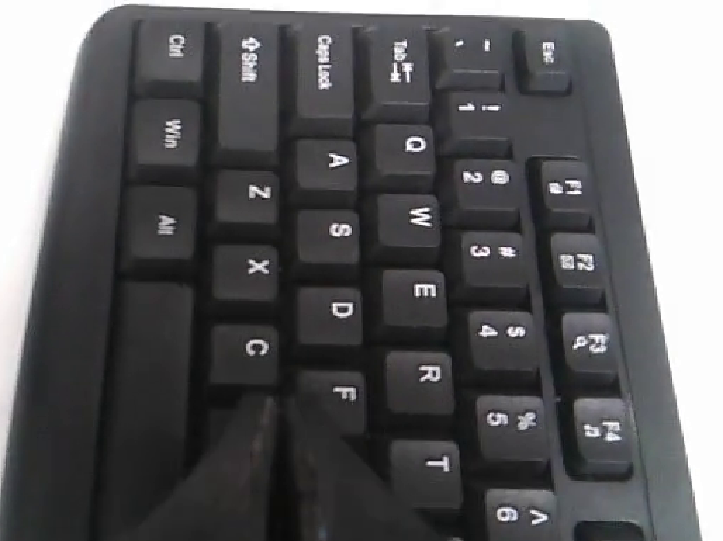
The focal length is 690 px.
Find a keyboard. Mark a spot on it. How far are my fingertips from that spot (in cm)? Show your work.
Where the fingertips would meet: pixel (281, 482), depth ≈ 12.0 cm
Keyboard: pixel (367, 212), depth ≈ 16.5 cm
Forward = object depth - fingertip depth = 16.5 - 12.0 = 4.5 cm
Right of the fingertips ≈ 2.1 cm
Down from the fingertips ≈ -5.2 cm
Straight-line distance = sqrt(forward^2 + right^2 + down^2) = sqrt(4.5^2 + 2.1^2 + (-5.2)^2) = 7.2 cm
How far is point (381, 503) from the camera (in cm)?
8.0
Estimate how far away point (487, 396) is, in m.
0.150
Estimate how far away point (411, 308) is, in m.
0.156
